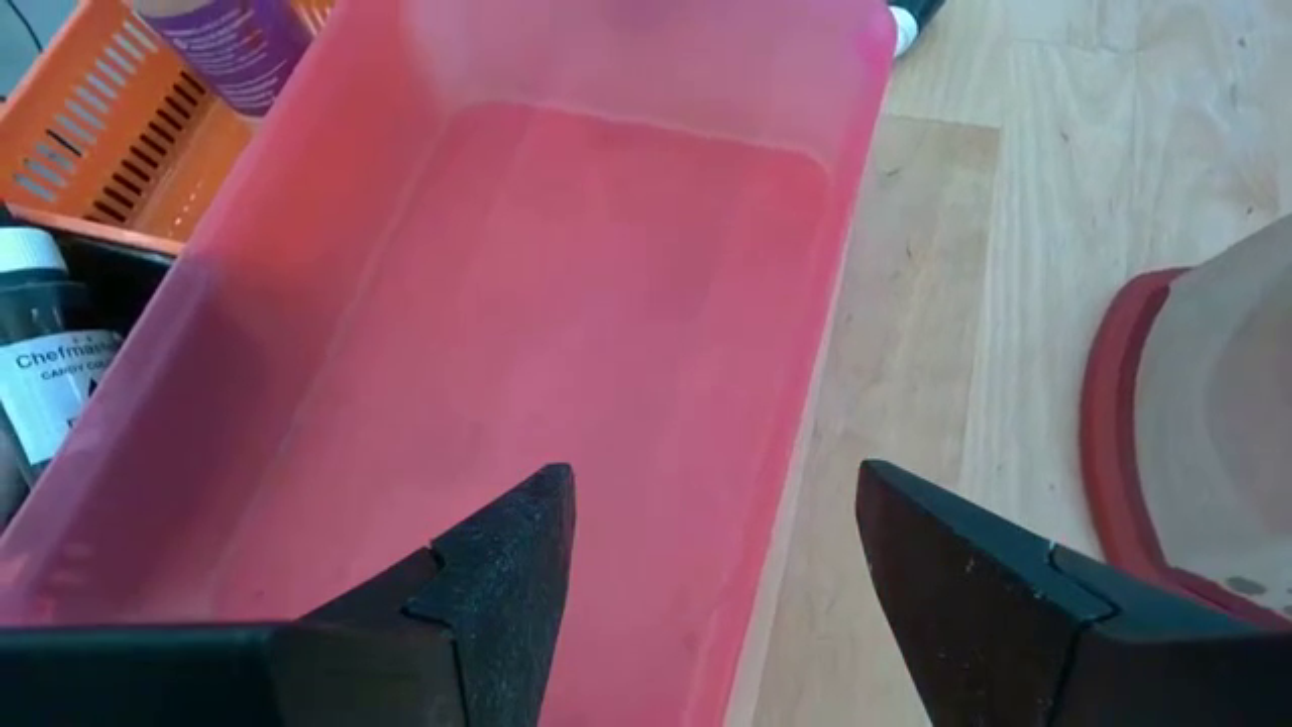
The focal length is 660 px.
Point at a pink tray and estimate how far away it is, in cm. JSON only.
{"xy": [505, 346], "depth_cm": 24.2}
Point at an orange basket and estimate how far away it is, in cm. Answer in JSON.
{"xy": [140, 122], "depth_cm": 27.2}
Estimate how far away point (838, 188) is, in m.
0.239
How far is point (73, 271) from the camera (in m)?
0.222
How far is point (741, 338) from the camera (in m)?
0.232
